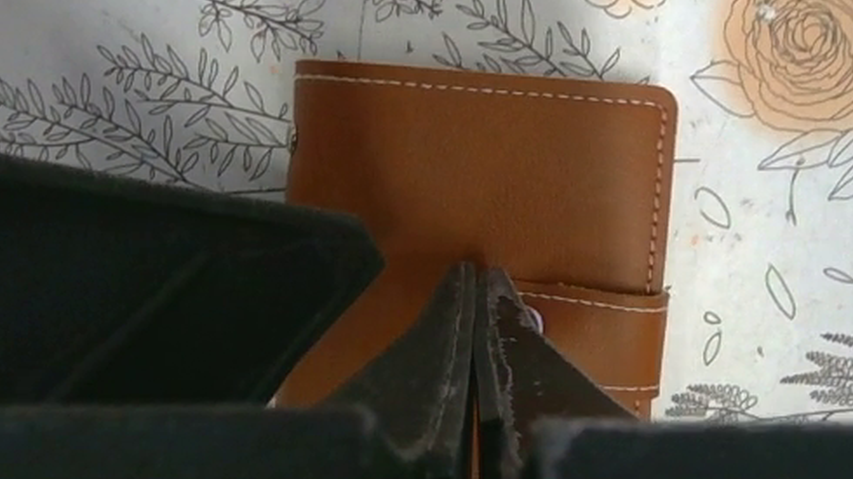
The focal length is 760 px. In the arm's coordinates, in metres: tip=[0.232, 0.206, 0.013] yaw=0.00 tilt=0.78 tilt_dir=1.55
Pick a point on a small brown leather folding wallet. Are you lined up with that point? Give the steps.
Small brown leather folding wallet: at (502, 171)
Going straight down, the gripper lands at: (476, 268)
Offset right in the picture: about 0.005 m
Offset up in the picture: about 0.023 m
Picture right, in the arm's axes = (cos(yaw), sin(yaw)) = (cos(0.00), sin(0.00)) = (1.000, 0.000)
Picture up, in the arm's axes = (-sin(yaw), cos(yaw)) = (0.000, 1.000)
Move = offset right * picture right + offset up * picture up = 0.005 * (1.000, 0.000) + 0.023 * (0.000, 1.000) = (0.005, 0.023) m
Target = tip + move = (0.232, 0.206) + (0.005, 0.023) = (0.237, 0.229) m
Length of the move = sqrt(0.005^2 + 0.023^2) = 0.024 m
Lined up (within 0.02 m)? 0.024 >= 0.02, so no
